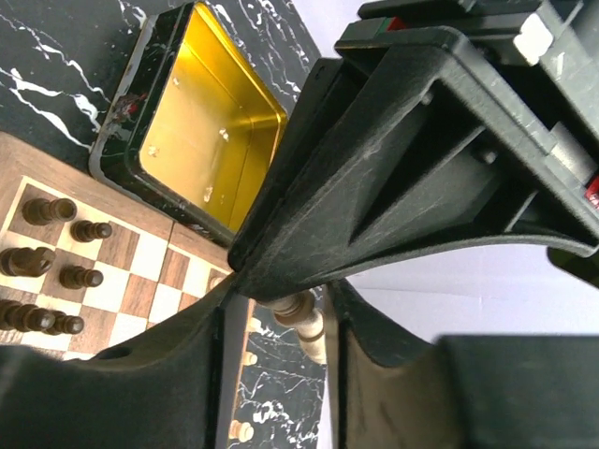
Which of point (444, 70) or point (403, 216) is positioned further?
point (403, 216)

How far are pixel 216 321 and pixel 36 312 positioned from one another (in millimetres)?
170

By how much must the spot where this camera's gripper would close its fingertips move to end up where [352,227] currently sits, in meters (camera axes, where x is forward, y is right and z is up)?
(-0.028, 0.022, 0.018)

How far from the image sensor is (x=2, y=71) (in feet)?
0.845

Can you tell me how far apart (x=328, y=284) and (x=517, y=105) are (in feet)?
0.230

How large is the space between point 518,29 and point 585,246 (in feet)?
0.284

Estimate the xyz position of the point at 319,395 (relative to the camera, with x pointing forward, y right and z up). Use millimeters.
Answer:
(643, 32, -273)

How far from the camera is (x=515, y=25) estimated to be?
0.280 feet

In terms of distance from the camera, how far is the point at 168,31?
33.2 centimetres

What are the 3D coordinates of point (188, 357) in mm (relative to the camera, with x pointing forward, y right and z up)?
(66, -18, -22)

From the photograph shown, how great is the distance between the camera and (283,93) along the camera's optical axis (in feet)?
1.878

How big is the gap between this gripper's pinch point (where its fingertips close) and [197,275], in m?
0.240

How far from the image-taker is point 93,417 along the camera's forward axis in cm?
4.1

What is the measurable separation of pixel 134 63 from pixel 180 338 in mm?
322

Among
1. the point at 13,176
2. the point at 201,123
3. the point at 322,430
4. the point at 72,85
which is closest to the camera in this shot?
the point at 13,176

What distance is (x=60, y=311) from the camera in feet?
0.847

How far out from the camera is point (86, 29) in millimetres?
309

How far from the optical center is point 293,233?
115mm

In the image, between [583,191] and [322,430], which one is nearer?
[583,191]

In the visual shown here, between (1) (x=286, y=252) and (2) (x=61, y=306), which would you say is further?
(2) (x=61, y=306)

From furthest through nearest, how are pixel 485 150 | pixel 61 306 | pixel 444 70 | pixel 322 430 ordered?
pixel 322 430 → pixel 61 306 → pixel 485 150 → pixel 444 70

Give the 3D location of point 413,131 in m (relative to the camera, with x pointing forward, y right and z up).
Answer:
(0.112, 0.032, 0.026)

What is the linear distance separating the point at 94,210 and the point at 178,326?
22.9 cm

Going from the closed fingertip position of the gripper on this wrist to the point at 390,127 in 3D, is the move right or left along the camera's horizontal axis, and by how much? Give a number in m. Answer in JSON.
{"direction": "right", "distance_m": 0.028}

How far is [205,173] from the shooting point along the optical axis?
417 millimetres

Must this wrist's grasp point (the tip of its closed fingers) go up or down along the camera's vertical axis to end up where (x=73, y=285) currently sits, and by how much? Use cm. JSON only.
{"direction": "down", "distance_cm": 2.0}

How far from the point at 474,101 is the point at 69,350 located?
0.907 ft
